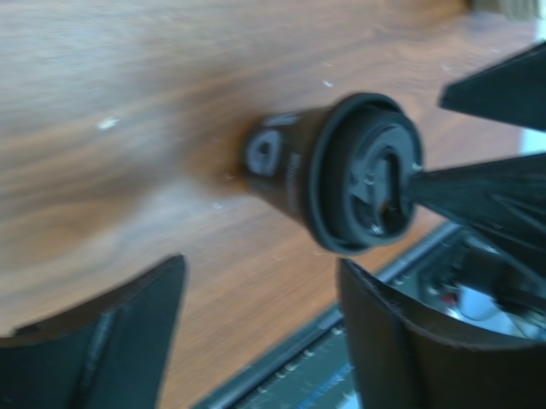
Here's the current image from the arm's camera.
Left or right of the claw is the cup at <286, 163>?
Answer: Right
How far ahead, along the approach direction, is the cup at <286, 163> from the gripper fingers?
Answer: 2.3 inches
